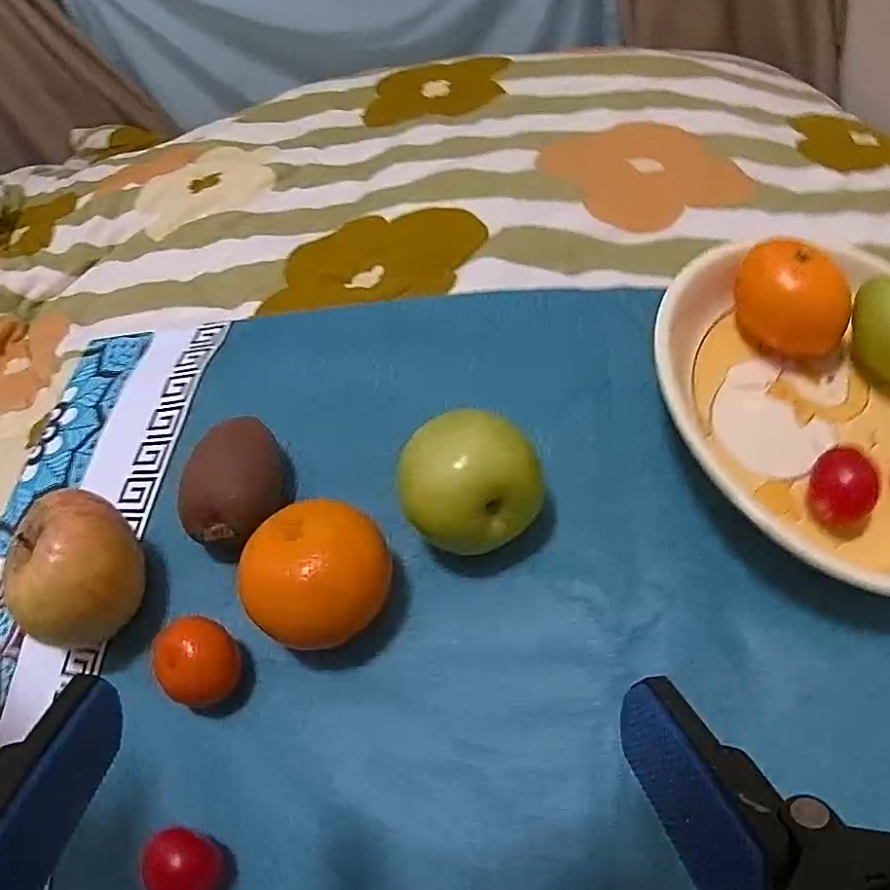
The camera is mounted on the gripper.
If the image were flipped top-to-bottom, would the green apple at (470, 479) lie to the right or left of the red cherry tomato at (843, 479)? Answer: Left
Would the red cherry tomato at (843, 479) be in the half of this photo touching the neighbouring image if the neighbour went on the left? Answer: No
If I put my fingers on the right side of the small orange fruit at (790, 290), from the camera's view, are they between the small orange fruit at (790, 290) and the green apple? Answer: No
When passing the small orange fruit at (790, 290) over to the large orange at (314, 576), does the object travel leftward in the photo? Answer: Yes
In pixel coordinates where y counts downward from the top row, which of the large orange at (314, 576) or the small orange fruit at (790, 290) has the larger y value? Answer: The large orange
